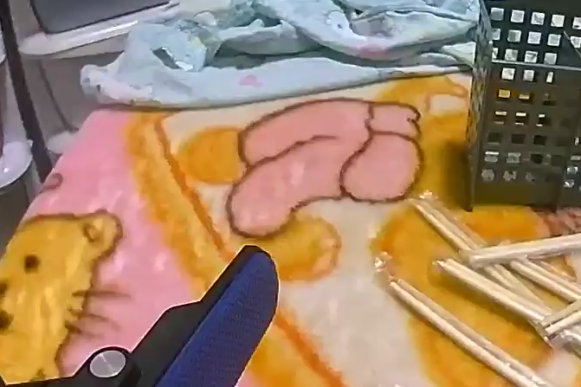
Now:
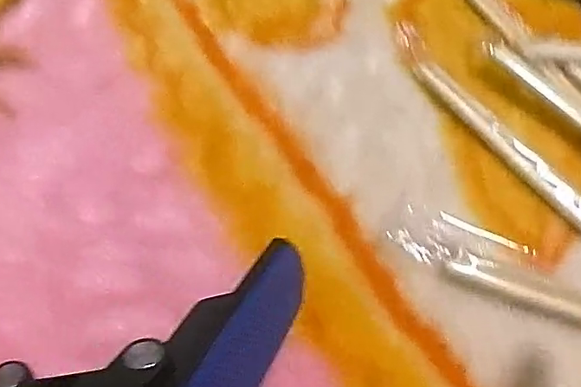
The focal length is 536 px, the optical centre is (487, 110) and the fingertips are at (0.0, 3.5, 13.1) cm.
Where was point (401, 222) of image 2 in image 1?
out of view
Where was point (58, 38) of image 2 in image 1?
[144, 279]
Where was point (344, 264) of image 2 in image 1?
out of view
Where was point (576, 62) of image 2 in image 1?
[518, 259]
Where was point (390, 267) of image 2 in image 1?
out of view
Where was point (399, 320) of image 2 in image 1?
out of view
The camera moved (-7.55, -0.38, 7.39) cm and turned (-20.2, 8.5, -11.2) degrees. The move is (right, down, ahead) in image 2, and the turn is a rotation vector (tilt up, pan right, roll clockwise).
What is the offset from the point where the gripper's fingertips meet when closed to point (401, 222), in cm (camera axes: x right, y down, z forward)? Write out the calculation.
In image 1: out of view, so can't triangulate
Depth ≈ 16.6 cm
Right of the camera = (x - centre x) · depth / focal length = (401 - 487) · 16.6 / 536 = -2.7 cm
Down from the camera = (y - centre y) · depth / focal length = (222 - 110) · 16.6 / 536 = 3.5 cm
Offset = (right, down, depth) - fingertips = (-2.7, 3.5, 16.6) - (0.0, 3.5, 13.1) = (-2.7, 0.0, 3.5) cm
Between the fingers? no
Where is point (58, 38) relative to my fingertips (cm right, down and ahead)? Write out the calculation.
In image 1: (144, 279)
Lens distortion: large, but it mostly cancels out here
With the camera's turn undone = (144, 279) rotated by (20.2, -8.5, 11.2) degrees = (20, 10)
Disparity in x = 20 - 58 = -38 px
Pixels from centre = 20 - 487 = -467 px
Depth = (focal length · move right - pixels from centre · move ahead) / disparity = (536 · (-7.55) - (-467) · 7.39) / (-38) = (-4046.8 - (-3451.13)) / (-38) = -595.67 / (-38) = 15.7 cm
Right of the camera ≈ -16.7 cm
Down from the camera ≈ -2.8 cm
Offset = (right, down, depth) - fingertips = (-16.7, -2.8, 15.7) - (0.0, 3.5, 13.1) = (-16.7, -6.3, 2.6) cm
Between the fingers? no
